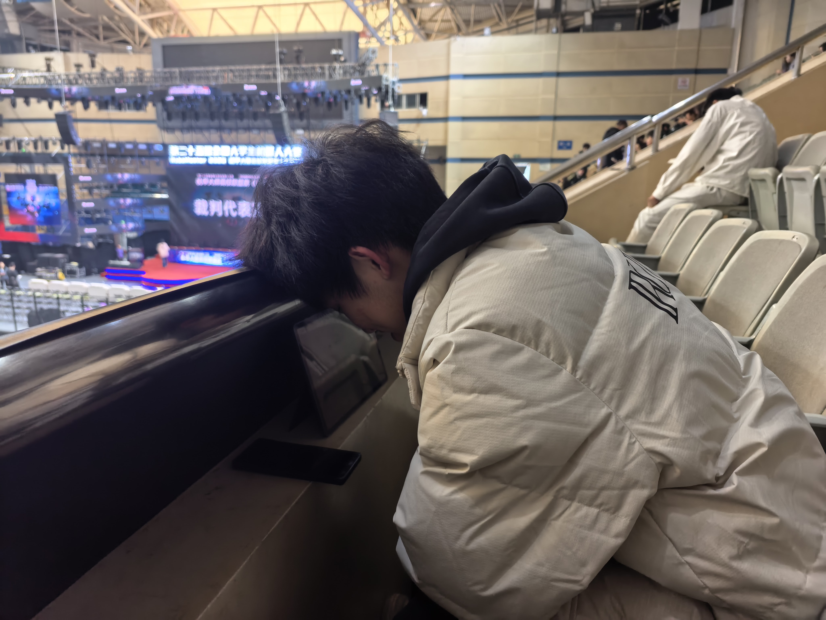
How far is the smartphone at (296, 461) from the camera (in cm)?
80.6
